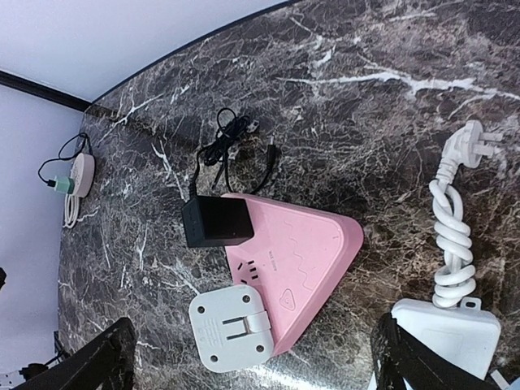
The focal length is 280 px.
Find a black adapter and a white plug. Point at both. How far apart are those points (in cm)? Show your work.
Black adapter: at (214, 221), depth ~ 20.1 cm
White plug: at (230, 320), depth ~ 19.4 cm
Gap across the image ~ 7.6 cm
Depth gap = 20.1 - 19.4 = 0.7 cm
Distance = sqrt(gap across the image**2 + depth gap**2) = sqrt(7.6**2 + 0.7**2) = 7.6 cm
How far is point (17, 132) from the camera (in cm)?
58.5
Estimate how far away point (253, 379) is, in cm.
23.8
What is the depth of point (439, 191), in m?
0.16
